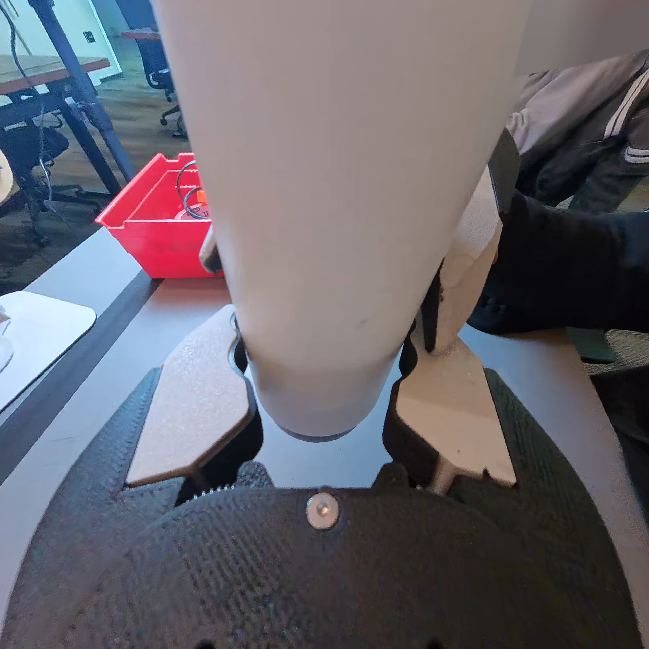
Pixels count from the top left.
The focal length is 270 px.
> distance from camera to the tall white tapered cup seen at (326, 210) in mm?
Around 52 mm
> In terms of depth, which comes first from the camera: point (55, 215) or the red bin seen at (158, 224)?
The red bin seen at (158, 224)
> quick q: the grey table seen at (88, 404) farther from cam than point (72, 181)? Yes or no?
No
